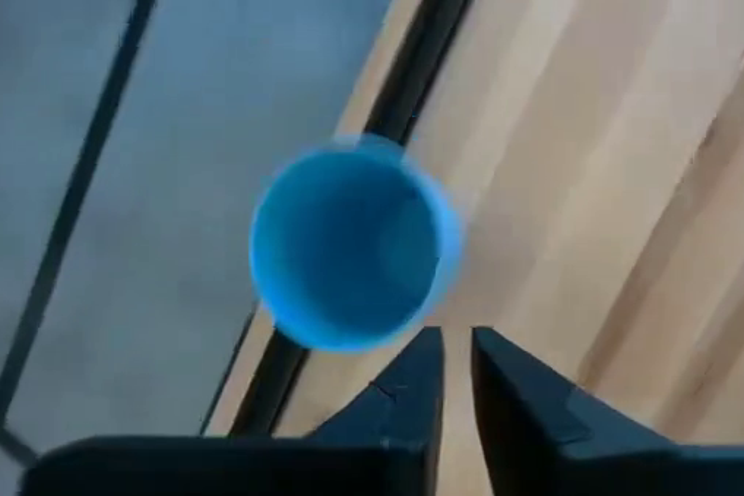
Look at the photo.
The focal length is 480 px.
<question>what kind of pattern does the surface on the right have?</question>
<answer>wood grain in light and darker stripes</answer>
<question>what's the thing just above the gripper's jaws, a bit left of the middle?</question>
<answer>a blue cup</answer>
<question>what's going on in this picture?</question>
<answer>a robot gripper's dark jaws are over a wooden surface, with a blue cup seen from above near the edge and a grey floor beyond.</answer>
<question>Tell me whether the round blue cup at (350, 243) sits left of the fingers. Reply YES or NO.</question>
<answer>YES.</answer>
